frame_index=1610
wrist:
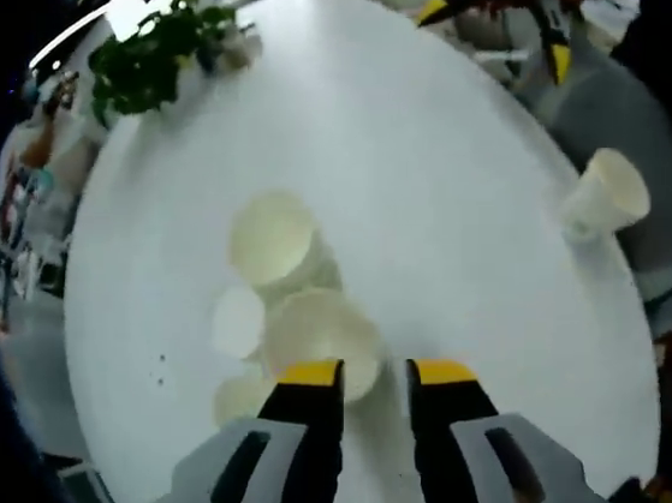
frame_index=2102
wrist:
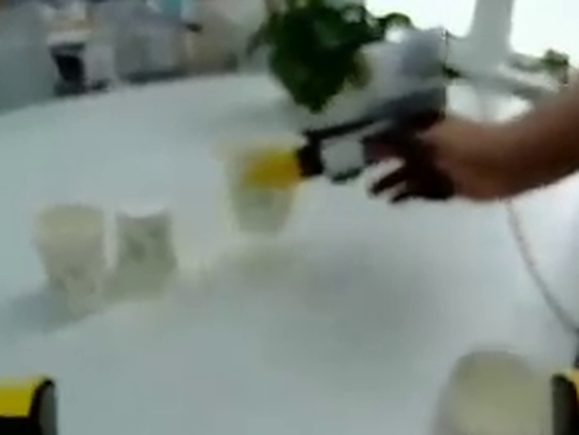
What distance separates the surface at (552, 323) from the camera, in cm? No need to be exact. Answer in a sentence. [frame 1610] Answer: It's 17 centimeters away.
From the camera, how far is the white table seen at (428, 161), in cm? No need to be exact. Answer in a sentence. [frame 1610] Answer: It's about 26 centimeters away.
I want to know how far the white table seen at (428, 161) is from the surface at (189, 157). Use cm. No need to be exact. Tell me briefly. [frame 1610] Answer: Estimated: 39 centimeters.
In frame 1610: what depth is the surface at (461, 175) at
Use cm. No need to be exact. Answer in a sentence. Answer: The depth is 25 centimeters.
